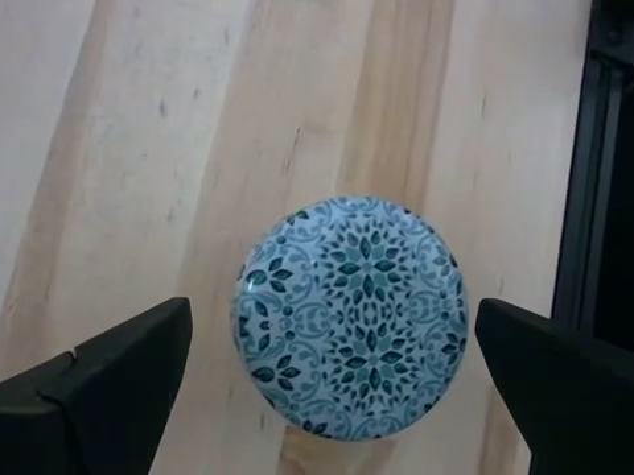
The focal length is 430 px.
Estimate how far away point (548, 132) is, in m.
0.169
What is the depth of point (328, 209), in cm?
10.3
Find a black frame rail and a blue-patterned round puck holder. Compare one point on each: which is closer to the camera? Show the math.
Black frame rail: pixel (592, 173), depth ≈ 17.2 cm
Blue-patterned round puck holder: pixel (354, 317), depth ≈ 10.0 cm
Comparison: 10.0 < 17.2
Closer to the camera: blue-patterned round puck holder
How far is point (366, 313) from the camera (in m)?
0.101
